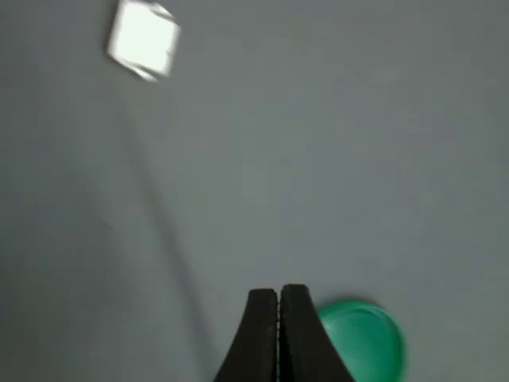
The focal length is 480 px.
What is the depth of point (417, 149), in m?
0.288
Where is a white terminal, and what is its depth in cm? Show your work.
Location: (145, 38)
Endpoints: (110, 31), (175, 48)
Apparent size = √((175 - 110)² + (48 - 31)²) = 67 px
Actual size ≈ 2.9 cm
Distance from the camera = focal length × actual size / apparent size = 480 × 2.9 / 67 = 20.8 cm
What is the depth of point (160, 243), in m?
0.241
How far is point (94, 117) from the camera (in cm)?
21.9
